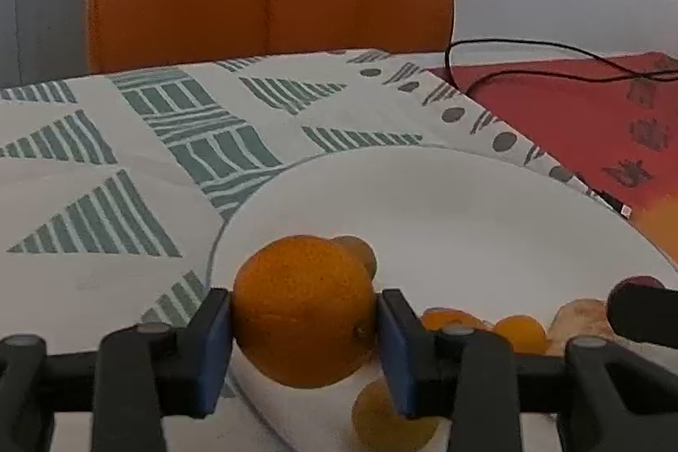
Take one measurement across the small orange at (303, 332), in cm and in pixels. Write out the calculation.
Physical size ≈ 3.7 cm
Endpoints: (303, 235), (303, 387)
Apparent size = 387 − 235 = 152 px
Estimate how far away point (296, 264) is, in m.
0.139
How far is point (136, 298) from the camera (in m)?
0.236
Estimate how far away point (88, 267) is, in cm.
24.7
